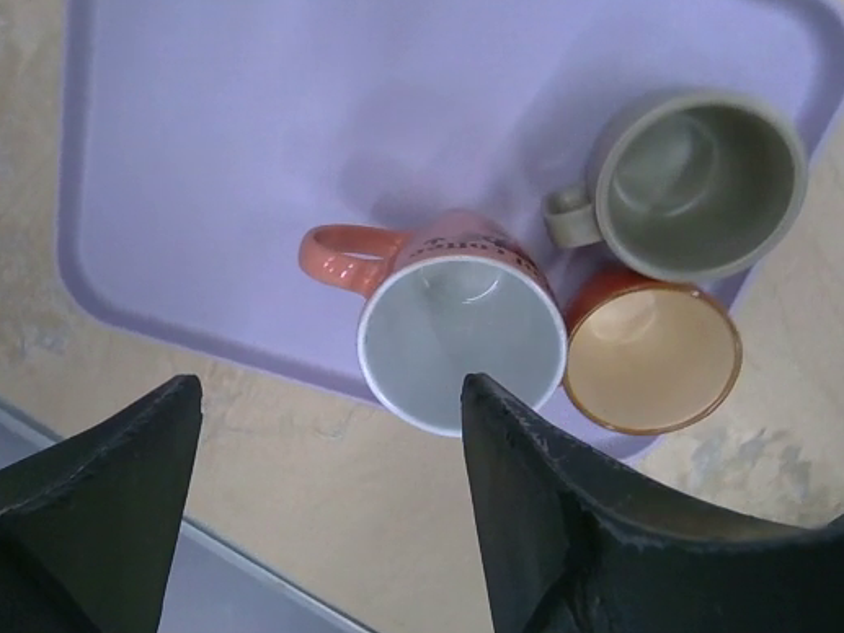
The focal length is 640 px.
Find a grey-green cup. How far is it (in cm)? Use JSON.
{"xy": [692, 190], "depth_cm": 25.6}
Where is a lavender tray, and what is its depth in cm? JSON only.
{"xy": [297, 59], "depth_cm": 26.8}
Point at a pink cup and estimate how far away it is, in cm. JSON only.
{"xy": [461, 304], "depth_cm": 27.4}
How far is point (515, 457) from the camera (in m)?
0.101
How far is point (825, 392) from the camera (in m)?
0.293
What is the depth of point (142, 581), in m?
0.107
